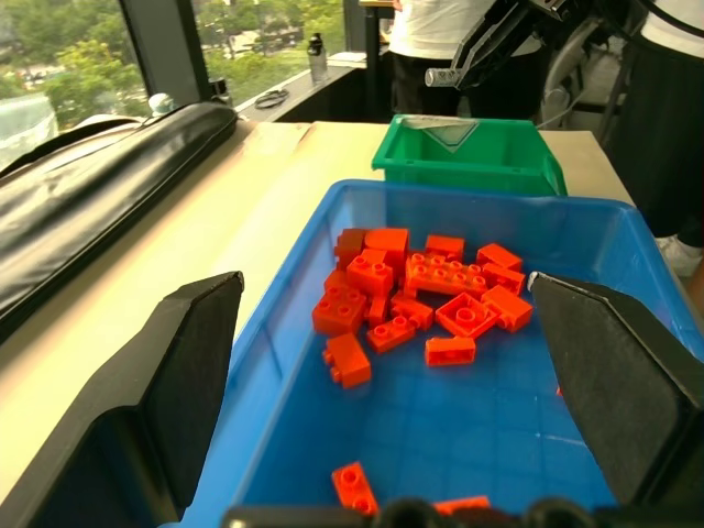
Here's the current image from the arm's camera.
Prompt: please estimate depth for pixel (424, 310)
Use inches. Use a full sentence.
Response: The z-distance from the camera to pixel (424, 310) is 11.6 inches.

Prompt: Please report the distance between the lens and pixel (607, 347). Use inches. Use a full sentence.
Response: Pixel (607, 347) sits 2.9 inches from the camera.

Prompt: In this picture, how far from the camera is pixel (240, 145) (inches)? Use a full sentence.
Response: In camera coordinates, pixel (240, 145) has a depth of 22.8 inches.

